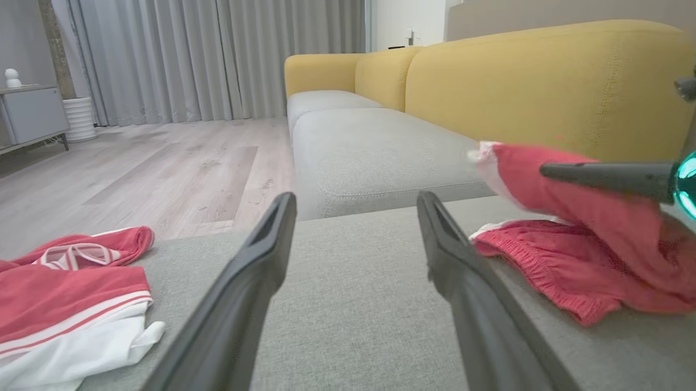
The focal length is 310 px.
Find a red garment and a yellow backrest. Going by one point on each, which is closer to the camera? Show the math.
Red garment: pixel (626, 257), depth ≈ 23.3 cm
Yellow backrest: pixel (564, 86), depth ≈ 71.9 cm
Depths: 23.3 < 71.9
Answer: red garment
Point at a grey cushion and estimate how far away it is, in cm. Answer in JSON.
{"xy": [372, 154], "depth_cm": 78.7}
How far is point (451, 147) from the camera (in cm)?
86.1
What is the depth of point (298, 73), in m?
2.757
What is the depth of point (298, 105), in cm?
195.8
